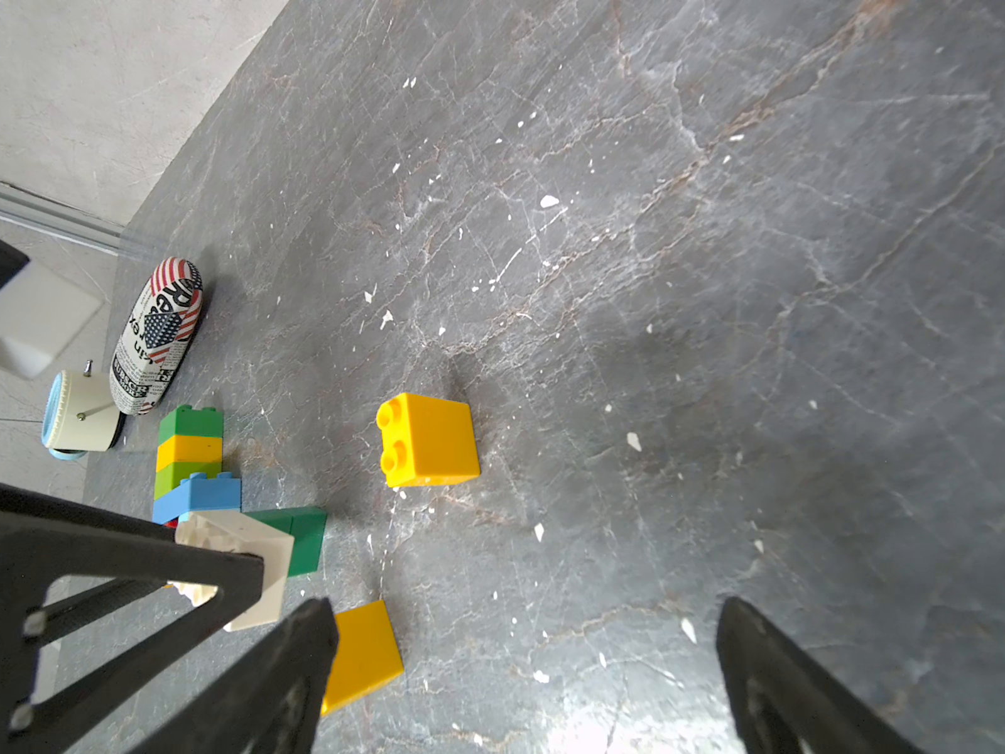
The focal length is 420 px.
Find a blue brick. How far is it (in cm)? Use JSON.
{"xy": [203, 493], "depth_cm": 28.2}
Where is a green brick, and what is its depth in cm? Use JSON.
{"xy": [191, 422], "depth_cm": 31.7}
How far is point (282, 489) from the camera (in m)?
0.273
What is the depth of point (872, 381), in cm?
11.7
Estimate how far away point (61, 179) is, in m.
0.574
